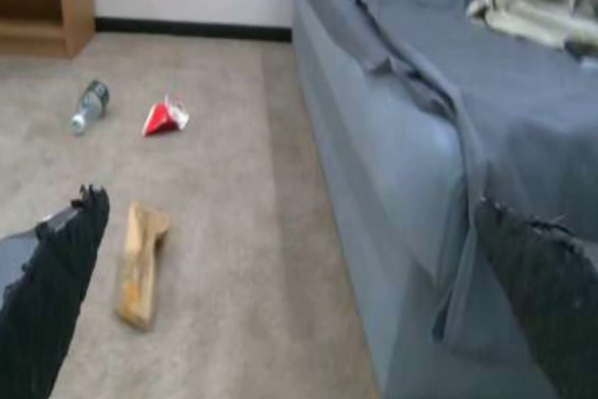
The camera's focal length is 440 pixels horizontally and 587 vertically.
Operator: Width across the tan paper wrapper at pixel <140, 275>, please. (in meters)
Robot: 0.056 m
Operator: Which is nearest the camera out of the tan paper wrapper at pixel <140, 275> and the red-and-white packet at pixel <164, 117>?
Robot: the tan paper wrapper
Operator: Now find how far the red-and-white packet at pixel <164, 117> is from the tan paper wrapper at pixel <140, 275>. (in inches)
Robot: 22.3 in
